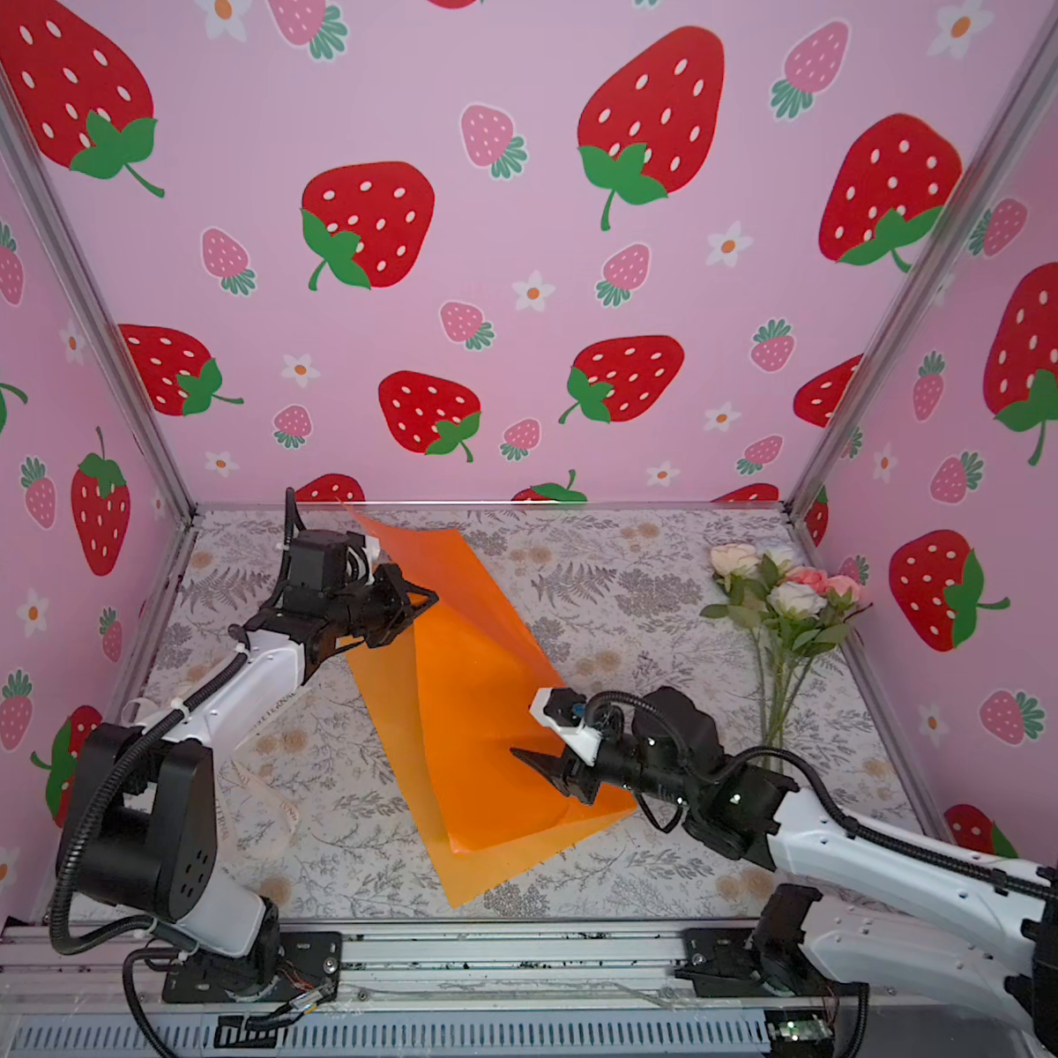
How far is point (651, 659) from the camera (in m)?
1.026
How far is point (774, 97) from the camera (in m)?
0.775
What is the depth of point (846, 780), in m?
0.903
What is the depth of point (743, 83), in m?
0.765
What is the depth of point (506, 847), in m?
0.784
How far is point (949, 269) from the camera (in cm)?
89.3
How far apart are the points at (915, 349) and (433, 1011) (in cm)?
112.7
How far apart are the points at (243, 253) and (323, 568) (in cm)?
51.8
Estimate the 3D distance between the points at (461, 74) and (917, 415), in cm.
79.3
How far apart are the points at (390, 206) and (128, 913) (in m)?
0.970
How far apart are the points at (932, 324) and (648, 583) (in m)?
0.559
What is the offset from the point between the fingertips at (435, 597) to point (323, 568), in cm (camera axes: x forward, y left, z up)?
-17.1, 11.6, 3.9
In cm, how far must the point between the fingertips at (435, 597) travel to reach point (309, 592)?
21.6
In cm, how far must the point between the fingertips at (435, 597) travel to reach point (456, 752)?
23.1
